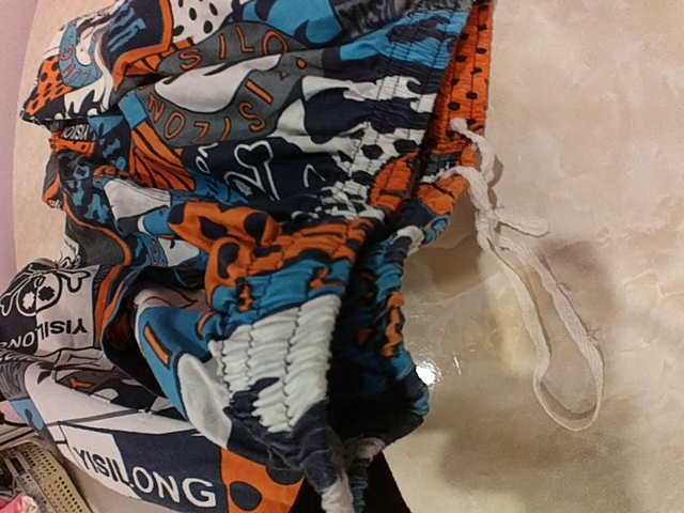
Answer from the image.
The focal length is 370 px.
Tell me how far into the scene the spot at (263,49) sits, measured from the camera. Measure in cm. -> 18.8
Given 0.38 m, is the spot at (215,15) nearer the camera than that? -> Yep
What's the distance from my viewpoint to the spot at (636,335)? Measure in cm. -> 14.5
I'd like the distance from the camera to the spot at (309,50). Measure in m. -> 0.176
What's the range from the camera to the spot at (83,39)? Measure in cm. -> 27.1
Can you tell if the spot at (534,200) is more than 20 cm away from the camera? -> Nope
